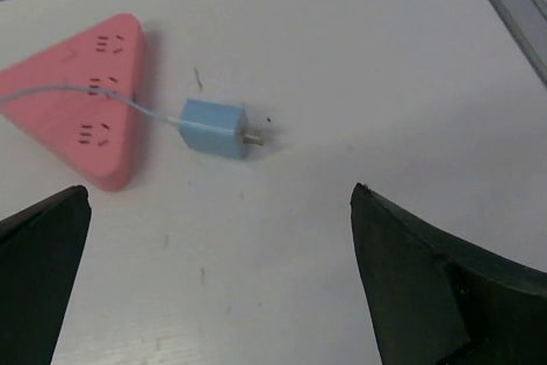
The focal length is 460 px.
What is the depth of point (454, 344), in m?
0.080
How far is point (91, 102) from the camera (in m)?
0.346
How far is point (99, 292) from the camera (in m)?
0.315
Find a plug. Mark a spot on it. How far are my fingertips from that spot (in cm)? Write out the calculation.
Where the fingertips would meet: at (217, 198), depth ~ 14.9 cm
Plug: at (215, 129), depth ~ 31.2 cm
Forward = object depth - fingertip depth = 31.2 - 14.9 = 16.3 cm
Right of the fingertips ~ -0.7 cm
Down from the fingertips ~ -2.7 cm
Total distance = sqrt(forward**2 + right**2 + down**2) = sqrt(16.3**2 + (-0.7)**2 + (-2.7)**2) = 16.5 cm
